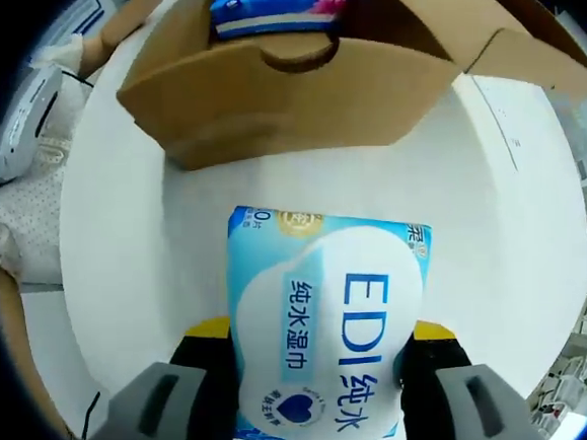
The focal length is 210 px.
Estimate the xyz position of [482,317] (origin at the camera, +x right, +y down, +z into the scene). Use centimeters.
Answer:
(17.5, 9.3, 12.6)

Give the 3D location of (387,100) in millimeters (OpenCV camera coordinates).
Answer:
(47, -61, 89)

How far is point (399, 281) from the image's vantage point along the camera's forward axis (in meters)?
0.071

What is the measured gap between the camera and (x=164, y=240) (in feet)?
0.445

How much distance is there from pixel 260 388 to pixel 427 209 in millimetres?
159

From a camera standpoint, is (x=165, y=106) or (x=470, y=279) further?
(x=470, y=279)

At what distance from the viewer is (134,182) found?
143 millimetres

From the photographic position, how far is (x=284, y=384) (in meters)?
0.062

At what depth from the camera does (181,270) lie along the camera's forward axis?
0.133 m

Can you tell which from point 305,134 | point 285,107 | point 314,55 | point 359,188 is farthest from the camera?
point 359,188

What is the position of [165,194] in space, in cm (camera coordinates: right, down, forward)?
(-9.8, -2.0, 14.1)

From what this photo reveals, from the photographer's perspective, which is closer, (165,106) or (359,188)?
(165,106)

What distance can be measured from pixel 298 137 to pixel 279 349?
113 mm

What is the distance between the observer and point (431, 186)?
0.144 m

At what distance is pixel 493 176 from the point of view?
0.486 ft

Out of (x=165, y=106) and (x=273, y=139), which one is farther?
(x=273, y=139)

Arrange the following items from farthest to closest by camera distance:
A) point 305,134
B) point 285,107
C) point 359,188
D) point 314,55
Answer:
1. point 359,188
2. point 305,134
3. point 285,107
4. point 314,55

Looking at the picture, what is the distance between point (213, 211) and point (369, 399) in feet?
0.462

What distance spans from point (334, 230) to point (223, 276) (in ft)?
0.299

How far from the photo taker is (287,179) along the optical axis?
0.143 m

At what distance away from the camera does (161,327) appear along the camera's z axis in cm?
12.5

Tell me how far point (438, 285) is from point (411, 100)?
0.133 meters

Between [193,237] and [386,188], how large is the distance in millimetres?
141
